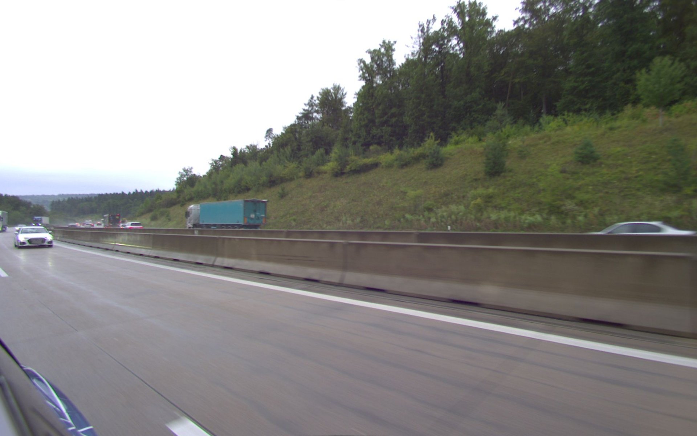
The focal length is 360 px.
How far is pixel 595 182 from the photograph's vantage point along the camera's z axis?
2747 cm

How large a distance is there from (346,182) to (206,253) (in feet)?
127

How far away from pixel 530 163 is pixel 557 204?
8.67 metres

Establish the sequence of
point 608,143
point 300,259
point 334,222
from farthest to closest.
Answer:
point 334,222
point 608,143
point 300,259

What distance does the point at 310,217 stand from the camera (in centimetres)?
4646

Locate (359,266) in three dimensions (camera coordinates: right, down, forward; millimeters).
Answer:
(370, 1095, 8225)

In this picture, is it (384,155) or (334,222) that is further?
(384,155)

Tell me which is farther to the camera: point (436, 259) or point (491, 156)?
point (491, 156)

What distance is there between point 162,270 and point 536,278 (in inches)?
428

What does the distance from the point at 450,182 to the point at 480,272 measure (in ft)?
107

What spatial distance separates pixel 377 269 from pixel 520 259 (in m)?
2.90

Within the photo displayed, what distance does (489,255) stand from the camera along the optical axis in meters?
6.23

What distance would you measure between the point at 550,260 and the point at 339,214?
37.6 meters

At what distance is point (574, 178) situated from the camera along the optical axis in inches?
1147

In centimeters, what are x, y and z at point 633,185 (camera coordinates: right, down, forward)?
(2056, -217, 2565)

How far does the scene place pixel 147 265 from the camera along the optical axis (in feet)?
43.8

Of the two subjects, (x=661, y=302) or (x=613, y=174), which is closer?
(x=661, y=302)

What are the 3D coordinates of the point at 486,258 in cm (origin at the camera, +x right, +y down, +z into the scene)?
(250, 72, 632)

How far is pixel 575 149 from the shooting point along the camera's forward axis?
107 ft

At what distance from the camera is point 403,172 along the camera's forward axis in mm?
45053

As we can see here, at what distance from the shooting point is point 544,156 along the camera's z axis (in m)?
33.5

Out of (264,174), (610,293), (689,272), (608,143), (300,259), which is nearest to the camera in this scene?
(689,272)

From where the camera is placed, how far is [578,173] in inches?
1165
